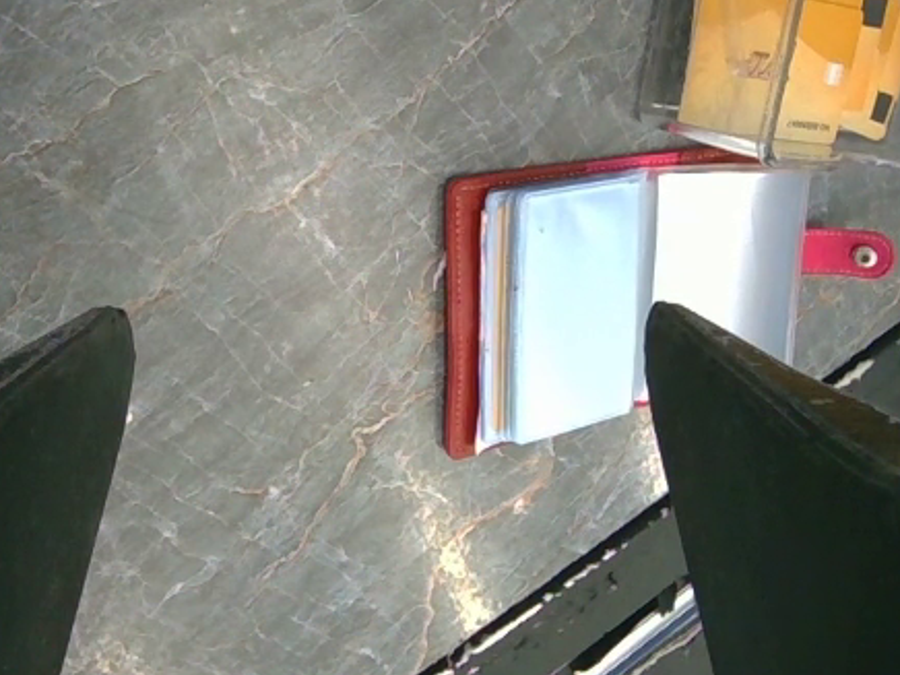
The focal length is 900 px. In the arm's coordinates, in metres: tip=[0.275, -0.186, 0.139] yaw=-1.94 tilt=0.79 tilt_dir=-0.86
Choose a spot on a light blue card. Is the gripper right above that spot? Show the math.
Light blue card: pixel (568, 310)
Spot straight below the gripper: (197, 192)
Gap right in the image ≈ 0.127 m
Gap up in the image ≈ -0.052 m
Image right, in the arm's axes = (cos(yaw), sin(yaw)) = (cos(-1.94), sin(-1.94)) = (-0.361, -0.933)
Image up, in the arm's axes = (-sin(yaw), cos(yaw)) = (0.933, -0.361)
Move = gap right × image right + gap up × image up = 0.127 × (-0.361, -0.933) + (-0.052) × (0.933, -0.361) = (-0.094, -0.100) m
Goal = tip + move = (0.275, -0.186) + (-0.094, -0.100) = (0.181, -0.286) m
Distance to move = √((-0.094)² + (-0.100)²) = 0.137 m
Lined up (within 0.02 m)? 0.137 ≥ 0.02, so no
